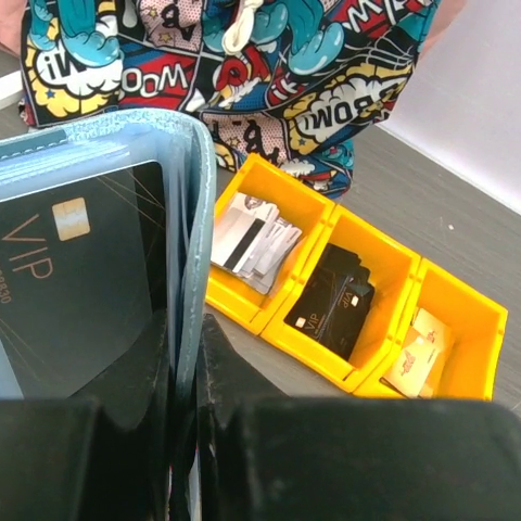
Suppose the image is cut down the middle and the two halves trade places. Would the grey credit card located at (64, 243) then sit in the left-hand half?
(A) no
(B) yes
A
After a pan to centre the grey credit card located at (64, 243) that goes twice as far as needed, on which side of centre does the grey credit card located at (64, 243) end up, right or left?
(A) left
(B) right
B
